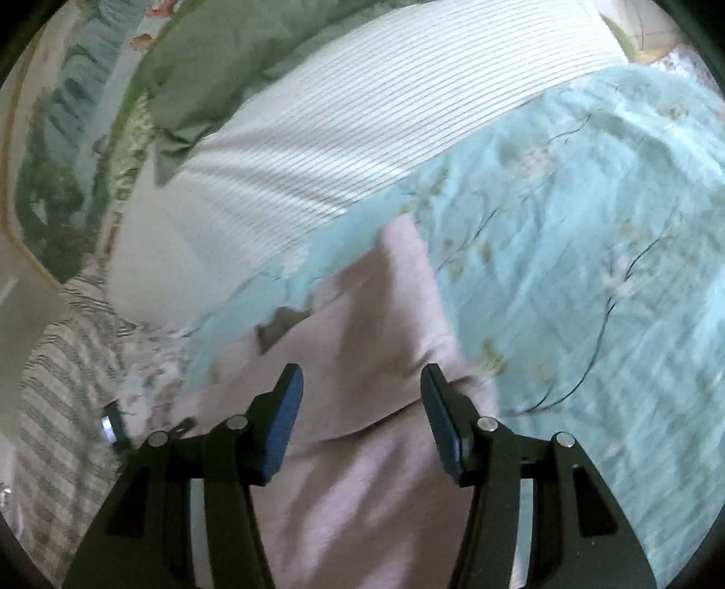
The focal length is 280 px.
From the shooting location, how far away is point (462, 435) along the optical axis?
0.240 feet

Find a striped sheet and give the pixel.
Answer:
[59, 408]

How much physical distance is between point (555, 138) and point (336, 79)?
33.0 cm

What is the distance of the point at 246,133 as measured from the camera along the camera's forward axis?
37.4 centimetres

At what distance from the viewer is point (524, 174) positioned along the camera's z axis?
25.7 cm

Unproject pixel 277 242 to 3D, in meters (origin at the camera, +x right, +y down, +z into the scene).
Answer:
(-0.163, -0.112, 0.514)

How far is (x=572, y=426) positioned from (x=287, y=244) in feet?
1.697

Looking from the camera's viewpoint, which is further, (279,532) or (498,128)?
(498,128)

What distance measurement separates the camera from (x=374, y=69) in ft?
1.064

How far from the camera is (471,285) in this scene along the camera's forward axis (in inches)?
9.57

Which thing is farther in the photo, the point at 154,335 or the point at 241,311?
the point at 154,335

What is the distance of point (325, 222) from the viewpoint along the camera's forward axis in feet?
1.606

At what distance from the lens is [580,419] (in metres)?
0.124

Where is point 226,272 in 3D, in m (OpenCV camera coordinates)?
(-0.297, -0.063, 0.558)

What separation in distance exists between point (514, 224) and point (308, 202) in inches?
13.49

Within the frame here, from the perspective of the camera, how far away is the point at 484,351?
20.4cm

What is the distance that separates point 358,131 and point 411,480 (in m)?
0.457
